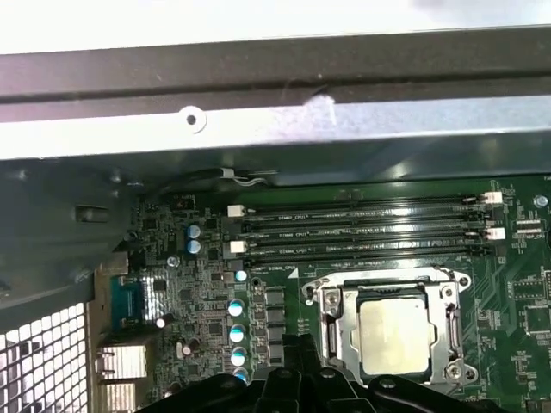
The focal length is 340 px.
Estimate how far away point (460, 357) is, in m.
0.199
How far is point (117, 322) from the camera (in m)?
0.194
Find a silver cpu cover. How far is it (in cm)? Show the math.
Pixel: (344, 332)
Opposite edges: (320, 335), (460, 326)
Span in the image = sqrt((460 - 320)^2 + (335 - 326)^2) = 140 px
Real span: about 8.3 cm
Depth = focal length * real span / span in the image = 340 * 8.3 / 140 = 20.2 cm
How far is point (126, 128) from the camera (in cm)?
6.0
